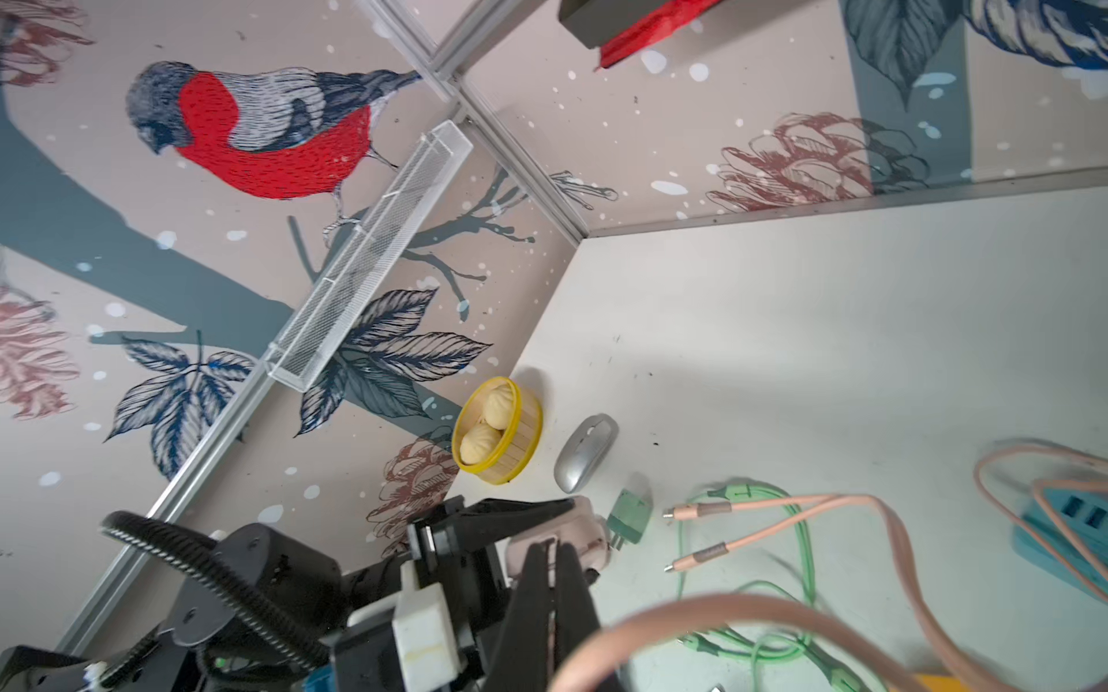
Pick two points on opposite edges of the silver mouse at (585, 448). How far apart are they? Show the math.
True span ≈ 11.9 cm
Edge pixels: (560, 488), (608, 415)
Apparent span = √((608 − 560)² + (488 − 415)²) = 87 px
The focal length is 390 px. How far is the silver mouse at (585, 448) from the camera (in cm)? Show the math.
Distance = focal length × true span / apparent span = 390 × 11.9 / 87 = 53.3 cm
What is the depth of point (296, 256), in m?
0.617
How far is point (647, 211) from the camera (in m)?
0.754
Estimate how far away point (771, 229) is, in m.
0.551
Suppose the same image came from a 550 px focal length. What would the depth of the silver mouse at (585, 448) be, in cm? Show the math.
Distance = focal length × true span / apparent span = 550 × 11.9 / 87 = 75.2 cm
